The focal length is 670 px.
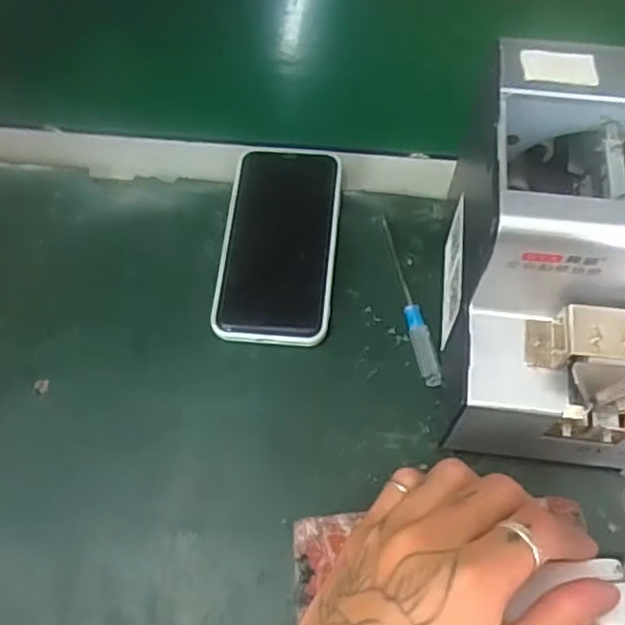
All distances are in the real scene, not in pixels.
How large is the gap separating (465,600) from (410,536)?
0.111 ft

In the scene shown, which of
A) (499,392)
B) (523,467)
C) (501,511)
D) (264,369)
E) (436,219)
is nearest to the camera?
(501,511)

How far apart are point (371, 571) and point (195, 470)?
6.06 inches

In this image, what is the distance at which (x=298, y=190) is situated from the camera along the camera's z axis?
1.486 feet

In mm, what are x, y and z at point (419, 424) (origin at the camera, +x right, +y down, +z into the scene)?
(64, 67, 399)

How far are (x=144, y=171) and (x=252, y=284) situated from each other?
129mm

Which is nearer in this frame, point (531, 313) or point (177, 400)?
point (531, 313)

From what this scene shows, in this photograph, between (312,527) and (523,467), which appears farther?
(523,467)

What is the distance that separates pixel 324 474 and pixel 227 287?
135 millimetres

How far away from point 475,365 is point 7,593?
0.899ft

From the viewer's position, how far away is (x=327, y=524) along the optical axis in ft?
1.083

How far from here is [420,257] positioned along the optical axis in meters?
0.449

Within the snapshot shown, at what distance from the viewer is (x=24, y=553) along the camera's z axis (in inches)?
14.46

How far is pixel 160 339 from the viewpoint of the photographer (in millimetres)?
430

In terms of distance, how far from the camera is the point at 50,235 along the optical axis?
0.458 metres

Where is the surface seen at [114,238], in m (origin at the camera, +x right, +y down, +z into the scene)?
(-0.135, -0.051, 0.454)

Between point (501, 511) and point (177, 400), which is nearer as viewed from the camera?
point (501, 511)

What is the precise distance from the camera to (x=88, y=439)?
0.399 metres

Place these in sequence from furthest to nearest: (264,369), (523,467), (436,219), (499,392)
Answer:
(436,219) > (264,369) > (523,467) > (499,392)

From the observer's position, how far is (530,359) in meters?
0.329

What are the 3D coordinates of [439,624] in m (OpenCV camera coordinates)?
(0.047, 0.114, 0.245)

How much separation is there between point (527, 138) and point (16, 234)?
33.6 centimetres

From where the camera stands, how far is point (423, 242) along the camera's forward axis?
45.5 centimetres
